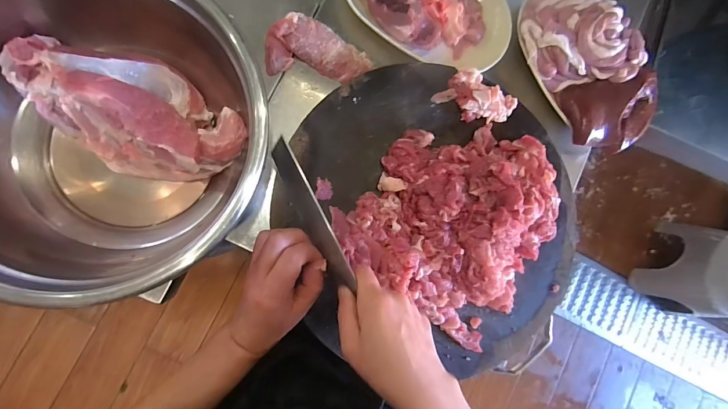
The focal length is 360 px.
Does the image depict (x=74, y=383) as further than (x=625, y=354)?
No

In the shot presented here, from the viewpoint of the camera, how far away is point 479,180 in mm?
361

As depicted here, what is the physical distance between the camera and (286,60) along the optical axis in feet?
1.363

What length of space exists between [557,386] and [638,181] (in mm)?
825

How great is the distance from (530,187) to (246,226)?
30.7cm

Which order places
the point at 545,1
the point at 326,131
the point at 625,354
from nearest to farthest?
the point at 326,131
the point at 545,1
the point at 625,354

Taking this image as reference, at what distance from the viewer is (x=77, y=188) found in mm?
361

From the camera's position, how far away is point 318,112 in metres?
0.382

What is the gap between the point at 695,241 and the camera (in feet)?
3.990

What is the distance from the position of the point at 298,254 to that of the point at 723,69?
0.932m

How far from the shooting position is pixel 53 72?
0.298 meters

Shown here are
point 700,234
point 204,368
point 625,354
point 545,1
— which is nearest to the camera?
point 204,368

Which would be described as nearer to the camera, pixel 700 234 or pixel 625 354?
pixel 700 234

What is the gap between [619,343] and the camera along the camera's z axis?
134.4 centimetres

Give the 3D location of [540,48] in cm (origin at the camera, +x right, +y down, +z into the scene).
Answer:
(21.5, -19.0, 44.1)

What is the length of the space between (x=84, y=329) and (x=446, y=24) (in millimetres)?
1197

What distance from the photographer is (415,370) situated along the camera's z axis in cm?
27.0

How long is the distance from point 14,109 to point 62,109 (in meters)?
0.081

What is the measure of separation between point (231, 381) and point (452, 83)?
38.0 cm

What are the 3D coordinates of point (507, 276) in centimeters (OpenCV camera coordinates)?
(15.2, 7.6, 38.2)

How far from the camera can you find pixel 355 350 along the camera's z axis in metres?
0.285

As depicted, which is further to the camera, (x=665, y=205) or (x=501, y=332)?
(x=665, y=205)

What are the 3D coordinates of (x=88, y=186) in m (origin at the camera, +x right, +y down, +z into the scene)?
(-0.291, -0.019, 0.365)
